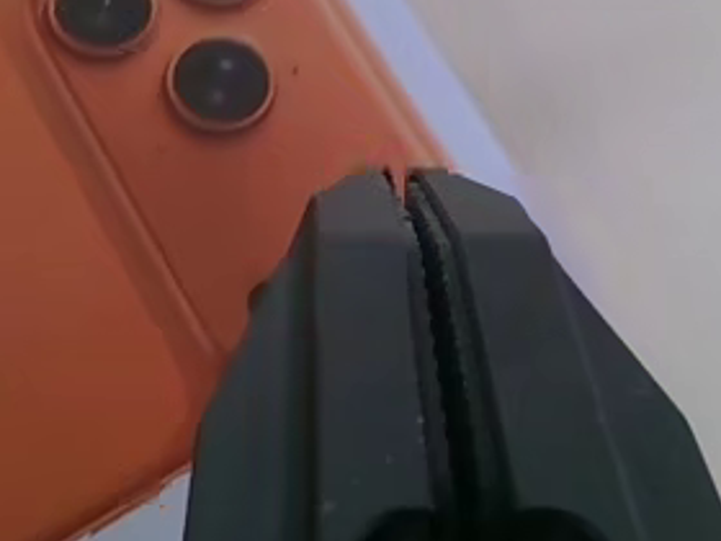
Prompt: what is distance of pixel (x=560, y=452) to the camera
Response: 6.4 cm

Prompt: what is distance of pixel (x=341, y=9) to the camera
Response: 16.4 cm

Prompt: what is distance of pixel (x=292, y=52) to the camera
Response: 15.6 cm

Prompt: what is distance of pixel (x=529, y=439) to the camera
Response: 6.4 cm

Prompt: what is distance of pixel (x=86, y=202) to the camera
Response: 14.0 cm

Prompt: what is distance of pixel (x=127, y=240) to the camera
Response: 14.0 cm

